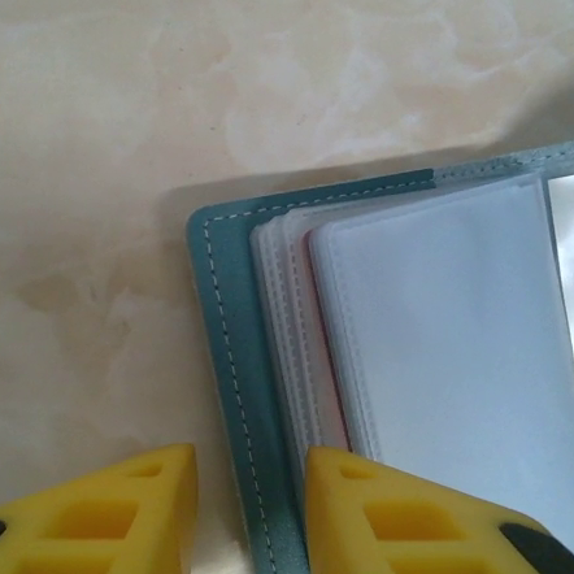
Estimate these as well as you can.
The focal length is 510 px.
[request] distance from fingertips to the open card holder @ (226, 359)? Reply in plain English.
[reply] Right now, the open card holder @ (226, 359) is 2.2 cm from the gripper tips.
